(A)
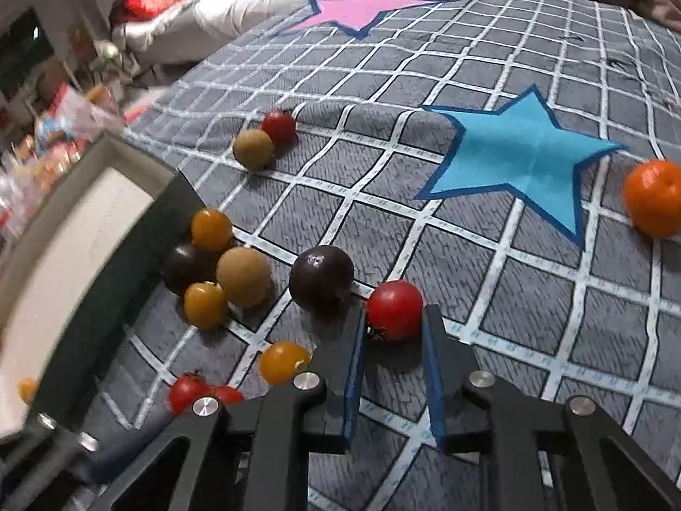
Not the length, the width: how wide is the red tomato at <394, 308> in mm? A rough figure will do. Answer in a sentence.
The true width of the red tomato at <394, 308> is 20 millimetres.
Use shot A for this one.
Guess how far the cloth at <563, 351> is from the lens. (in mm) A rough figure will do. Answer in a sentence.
The cloth at <563, 351> is at a depth of 113 millimetres.
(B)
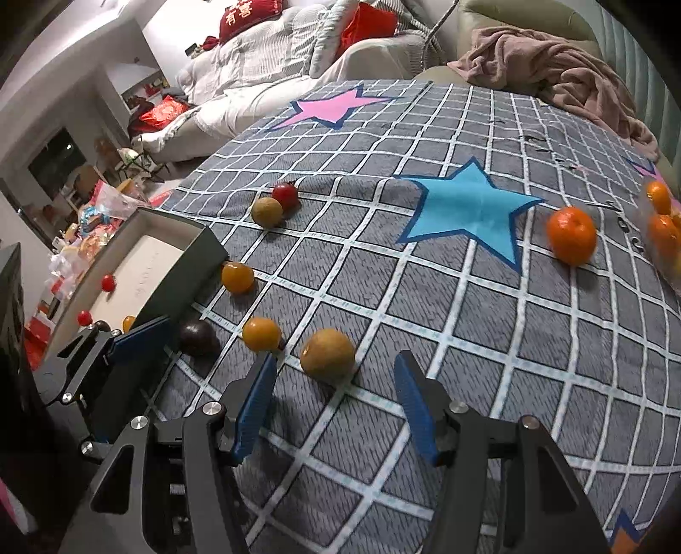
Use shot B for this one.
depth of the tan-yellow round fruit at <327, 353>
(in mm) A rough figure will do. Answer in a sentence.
The depth of the tan-yellow round fruit at <327, 353> is 117 millimetres.
